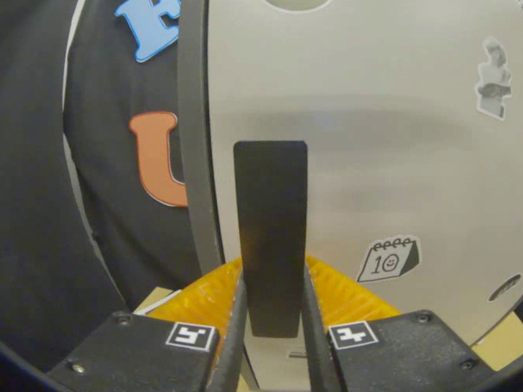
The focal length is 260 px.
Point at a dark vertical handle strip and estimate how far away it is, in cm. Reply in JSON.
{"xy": [272, 162], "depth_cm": 10.5}
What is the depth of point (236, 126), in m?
0.143
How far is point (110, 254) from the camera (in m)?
0.872
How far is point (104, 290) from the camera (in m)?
0.852
